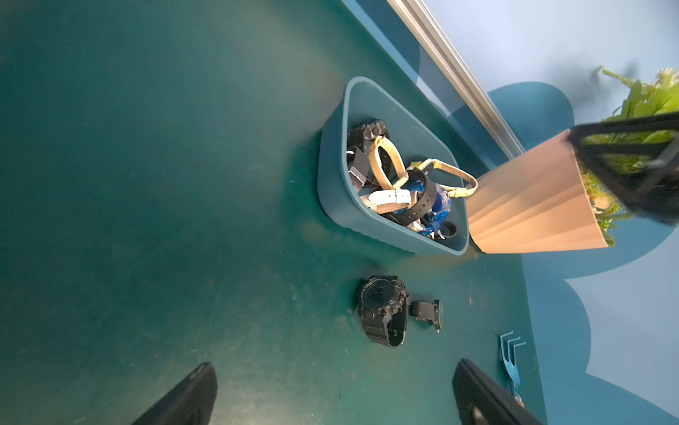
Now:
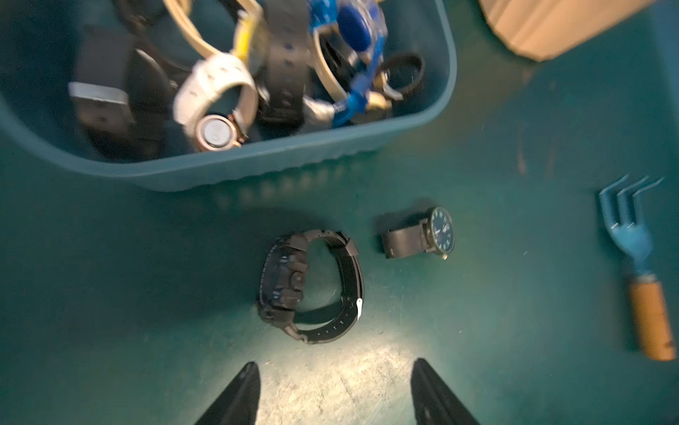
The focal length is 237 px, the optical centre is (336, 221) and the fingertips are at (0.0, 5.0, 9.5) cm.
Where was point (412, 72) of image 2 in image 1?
[447, 230]
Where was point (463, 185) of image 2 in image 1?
[446, 296]
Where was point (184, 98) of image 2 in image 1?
[381, 194]
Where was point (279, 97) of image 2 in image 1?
[409, 213]
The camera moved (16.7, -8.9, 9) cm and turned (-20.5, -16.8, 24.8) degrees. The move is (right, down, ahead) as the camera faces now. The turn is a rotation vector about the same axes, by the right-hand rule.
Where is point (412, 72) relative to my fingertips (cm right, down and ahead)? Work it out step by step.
In image 1: (447, 230)
Lens distortion: small
Without the rotation = (447, 230) rotated by (20.5, 16.8, -24.8) degrees = (535, 52)
Parallax in x = 535 − 412 = 123 px
Pixels from centre = 535 − 336 = 199 px
Depth = (focal length × move right − pixels from centre × move ahead) ÷ parallax = (237 × 16.7 − 199 × 9) ÷ 123 = (3957.9 − 1791) ÷ 123 = 2166.9 ÷ 123 = 17.6 cm
Right of the camera ≈ 5.7 cm
Down from the camera ≈ -10.4 cm
Offset = (right, down, depth) − fingertips = (5.7, -10.4, 17.6) − (0.0, 5.0, 9.5) = (5.7, -15.4, 8.1) cm
If I closed now, would that point be between the fingertips? no
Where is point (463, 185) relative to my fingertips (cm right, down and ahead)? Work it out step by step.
In image 1: (446, 296)
Lens distortion: small
Without the rotation = (446, 296) rotated by (20.5, 16.8, -24.8) degrees = (551, 137)
Parallax in x = 551 − 463 = 88 px
Pixels from centre = 551 − 336 = 215 px
Depth = (focal length × move right − pixels from centre × move ahead) ÷ parallax = (237 × 16.7 − 215 × 9) ÷ 88 = (3957.9 − 1935) ÷ 88 = 2022.9 ÷ 88 = 23.0 cm
Right of the camera ≈ 12.3 cm
Down from the camera ≈ -3.3 cm
Offset = (right, down, depth) − fingertips = (12.3, -3.3, 23.0) − (0.0, 5.0, 9.5) = (12.3, -8.3, 13.5) cm
If I closed now, would that point be between the fingertips? no
